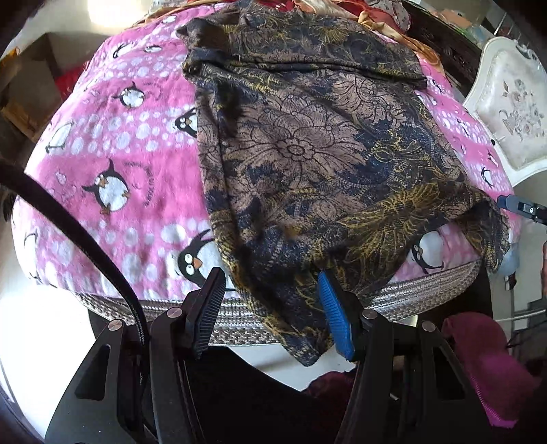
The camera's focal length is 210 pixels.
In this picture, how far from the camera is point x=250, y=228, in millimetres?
147 millimetres.
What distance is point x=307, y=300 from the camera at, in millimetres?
137 millimetres.
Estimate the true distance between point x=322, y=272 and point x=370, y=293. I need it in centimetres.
6.3 centimetres.
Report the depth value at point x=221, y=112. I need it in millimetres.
180 millimetres.
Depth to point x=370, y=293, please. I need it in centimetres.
14.3 centimetres.
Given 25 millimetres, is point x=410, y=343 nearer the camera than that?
No.
